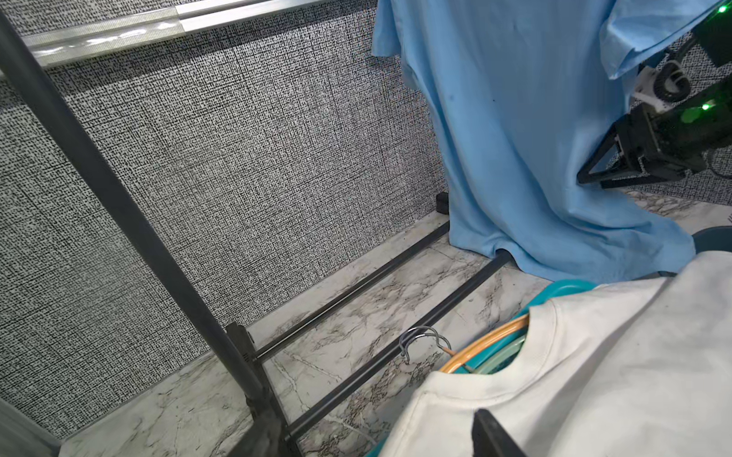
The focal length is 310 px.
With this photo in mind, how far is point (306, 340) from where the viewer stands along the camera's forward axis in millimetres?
513

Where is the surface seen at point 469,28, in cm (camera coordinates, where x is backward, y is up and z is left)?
(-45.4, 26.4, -14.7)

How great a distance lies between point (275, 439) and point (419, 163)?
73.8 cm

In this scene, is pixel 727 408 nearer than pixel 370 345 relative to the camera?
Yes

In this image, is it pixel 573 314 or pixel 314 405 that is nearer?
pixel 573 314

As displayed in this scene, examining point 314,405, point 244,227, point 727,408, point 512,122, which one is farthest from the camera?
point 244,227

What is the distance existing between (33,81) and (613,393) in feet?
1.457

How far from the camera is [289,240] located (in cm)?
64.7

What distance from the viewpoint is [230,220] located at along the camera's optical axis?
583 millimetres

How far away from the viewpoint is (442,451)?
0.213 meters

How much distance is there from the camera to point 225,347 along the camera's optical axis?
348 mm

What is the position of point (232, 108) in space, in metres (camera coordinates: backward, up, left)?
(-0.541, 0.190, 0.228)

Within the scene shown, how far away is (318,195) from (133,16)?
368mm

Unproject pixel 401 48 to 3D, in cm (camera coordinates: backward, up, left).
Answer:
(-56.0, 29.3, -6.4)

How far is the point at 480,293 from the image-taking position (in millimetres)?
504

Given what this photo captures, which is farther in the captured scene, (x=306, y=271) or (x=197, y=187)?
(x=306, y=271)

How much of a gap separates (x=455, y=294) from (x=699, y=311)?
0.271 m

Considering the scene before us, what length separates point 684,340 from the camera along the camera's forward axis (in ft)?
0.741

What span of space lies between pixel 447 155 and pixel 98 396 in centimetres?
73.2

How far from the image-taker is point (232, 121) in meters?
0.546

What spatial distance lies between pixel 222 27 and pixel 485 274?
0.562 metres

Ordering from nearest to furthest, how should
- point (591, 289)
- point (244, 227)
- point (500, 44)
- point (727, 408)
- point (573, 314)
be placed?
point (727, 408) → point (573, 314) → point (591, 289) → point (500, 44) → point (244, 227)

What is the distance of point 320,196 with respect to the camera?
0.664 m
